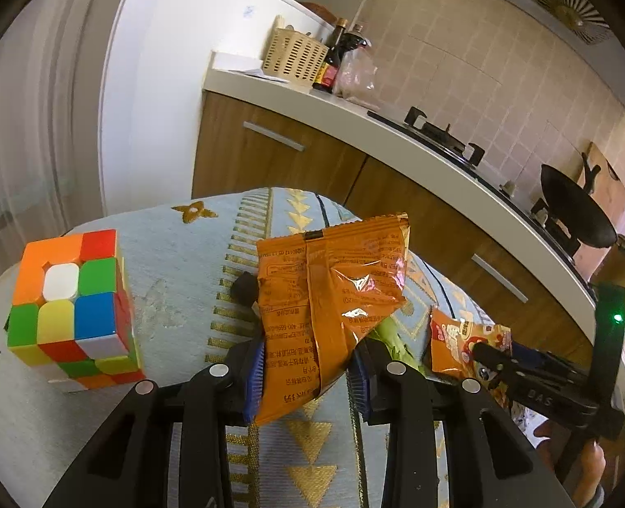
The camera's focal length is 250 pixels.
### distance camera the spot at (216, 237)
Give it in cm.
18.6 centimeters.

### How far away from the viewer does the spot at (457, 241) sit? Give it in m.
0.359 meters.

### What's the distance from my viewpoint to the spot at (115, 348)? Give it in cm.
6.6 centimeters.

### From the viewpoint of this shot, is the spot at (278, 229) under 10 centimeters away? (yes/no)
No.

